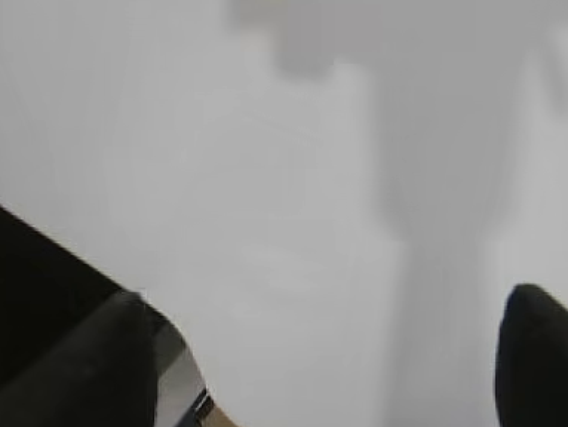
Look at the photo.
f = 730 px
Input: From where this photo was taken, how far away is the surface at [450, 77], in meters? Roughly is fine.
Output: Around 0.31 meters
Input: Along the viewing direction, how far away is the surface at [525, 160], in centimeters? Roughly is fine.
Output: Around 31 centimeters
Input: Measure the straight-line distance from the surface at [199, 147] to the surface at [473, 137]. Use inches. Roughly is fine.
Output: Around 5 inches
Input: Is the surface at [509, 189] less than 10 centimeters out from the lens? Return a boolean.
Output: False
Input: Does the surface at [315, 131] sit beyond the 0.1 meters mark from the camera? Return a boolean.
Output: True
